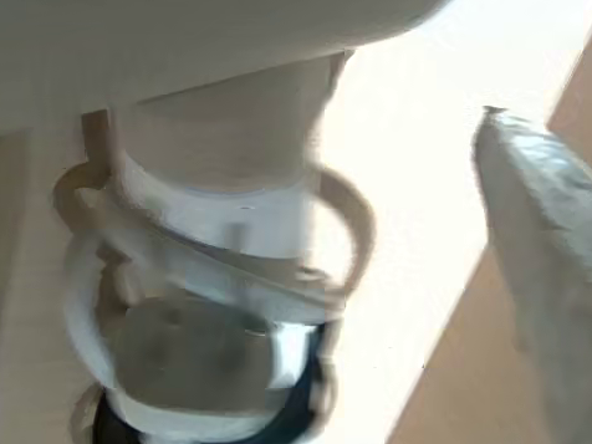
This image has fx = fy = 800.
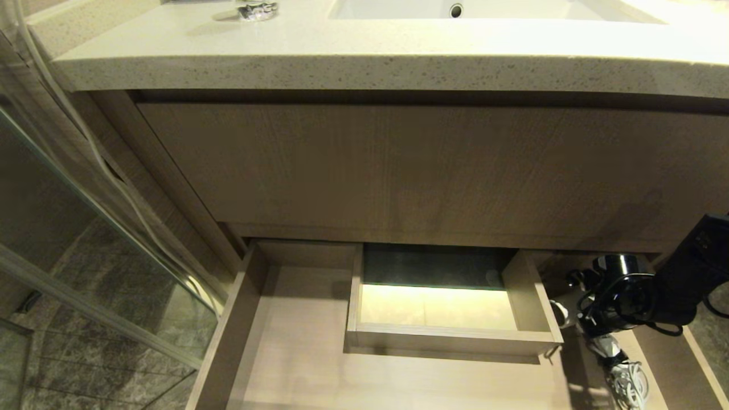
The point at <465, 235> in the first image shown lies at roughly one hundred eighty-six millimetres from the camera.
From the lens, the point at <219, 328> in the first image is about one hundred thirty-three millimetres away.
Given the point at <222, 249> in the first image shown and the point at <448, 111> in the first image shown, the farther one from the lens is the point at <448, 111> in the first image shown.
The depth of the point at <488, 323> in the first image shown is two hundred two millimetres.
